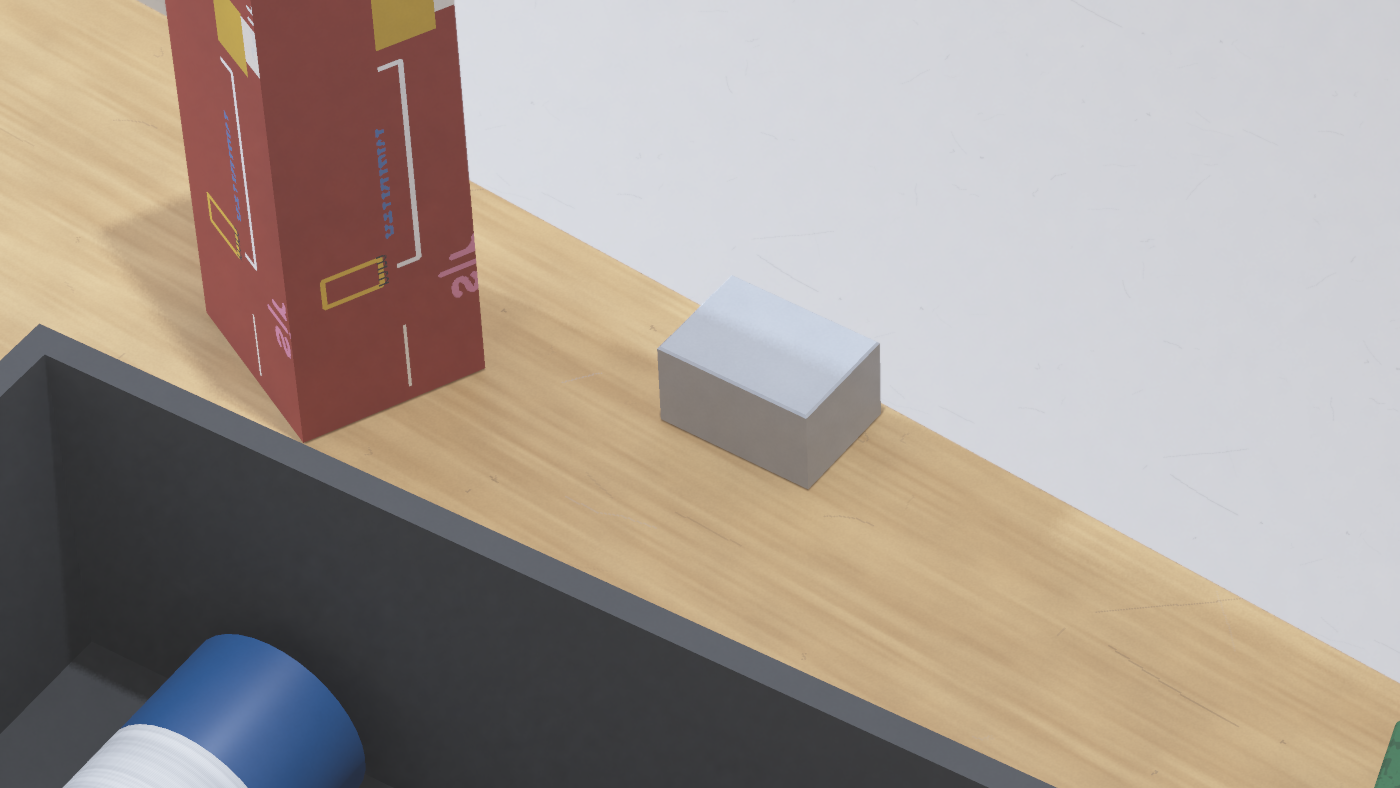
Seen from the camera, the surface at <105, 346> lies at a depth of 1.67 m.
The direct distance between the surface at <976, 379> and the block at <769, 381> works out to 1.33 m.
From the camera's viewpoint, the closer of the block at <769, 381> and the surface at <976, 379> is the block at <769, 381>.
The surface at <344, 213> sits 1.59 m from the camera.
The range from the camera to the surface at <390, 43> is 1.55 m.
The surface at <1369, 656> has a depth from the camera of 2.78 m.
